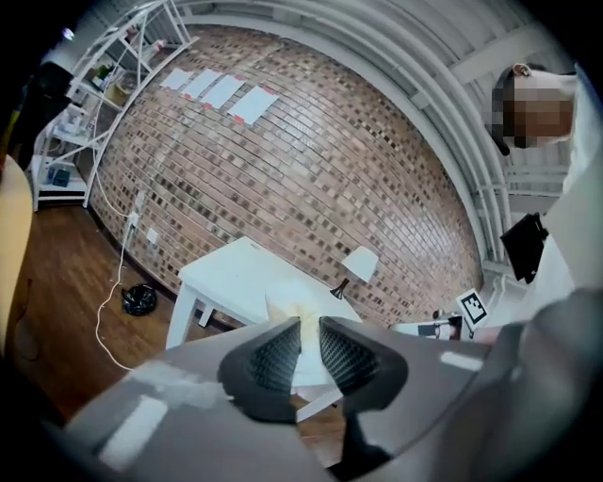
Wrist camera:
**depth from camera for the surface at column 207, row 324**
Roughly 86.7 cm.

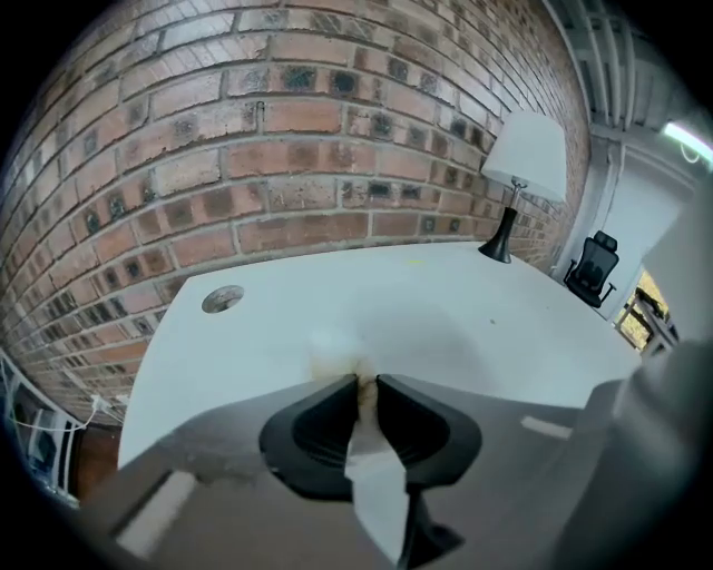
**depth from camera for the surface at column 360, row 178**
Roughly 25.9 cm.

